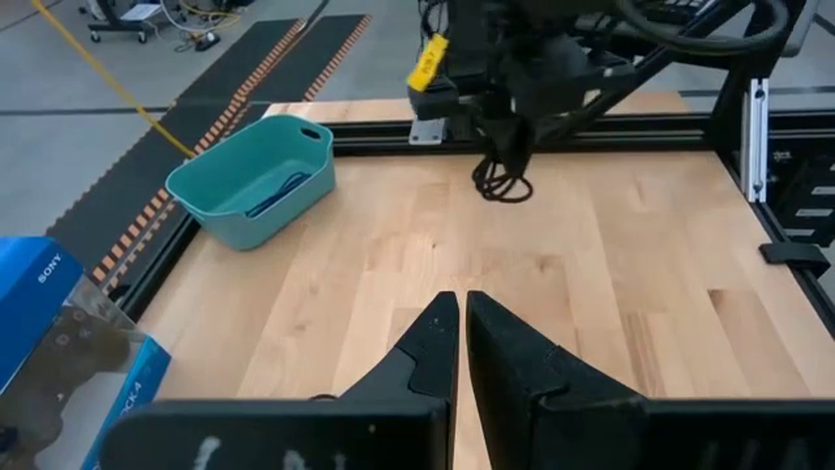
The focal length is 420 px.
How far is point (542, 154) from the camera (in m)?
0.626
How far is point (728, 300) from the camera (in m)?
0.426
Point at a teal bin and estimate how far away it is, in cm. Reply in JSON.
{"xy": [262, 175], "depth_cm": 64.7}
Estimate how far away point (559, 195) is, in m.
0.561
